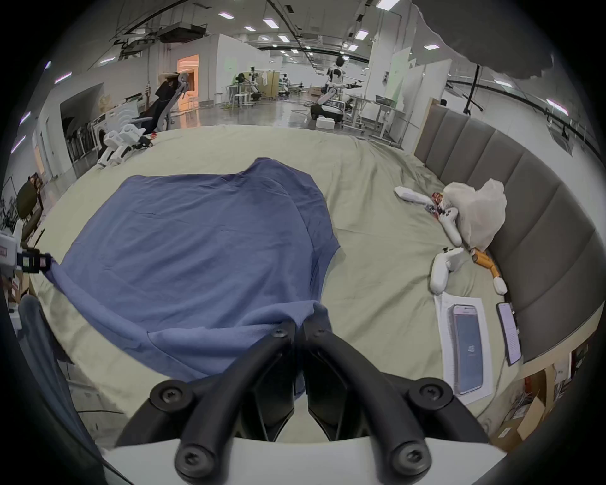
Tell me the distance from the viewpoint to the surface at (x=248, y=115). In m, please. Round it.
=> 3.32 meters.
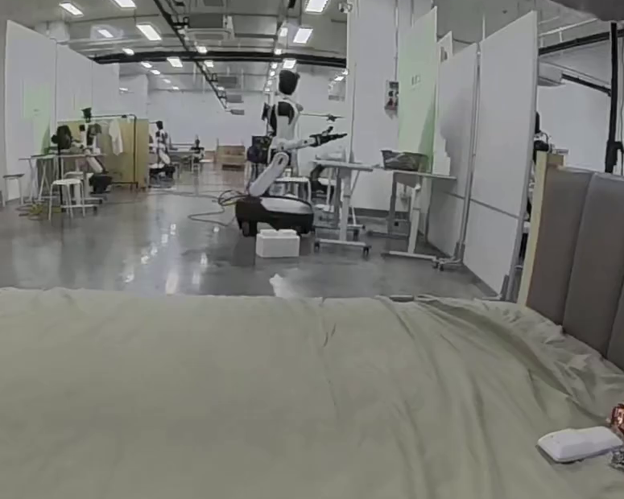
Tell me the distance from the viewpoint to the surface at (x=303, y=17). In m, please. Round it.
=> 6.99 meters.
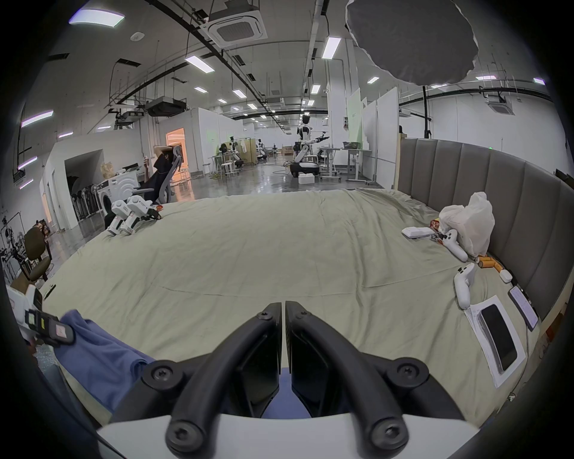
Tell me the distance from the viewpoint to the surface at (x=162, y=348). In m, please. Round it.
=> 0.19 meters.
